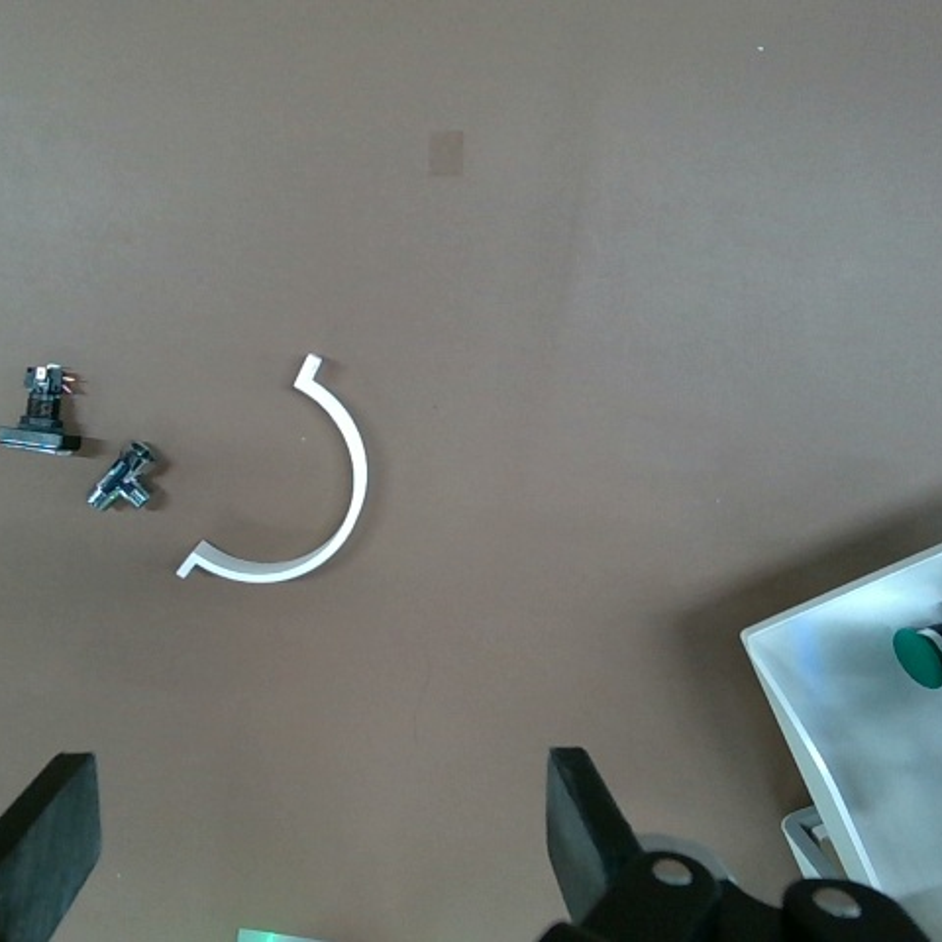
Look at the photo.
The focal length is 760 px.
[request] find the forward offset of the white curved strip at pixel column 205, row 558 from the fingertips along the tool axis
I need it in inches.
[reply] 16.2 inches
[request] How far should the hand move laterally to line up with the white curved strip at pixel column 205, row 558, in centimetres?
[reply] left by 11.9 centimetres
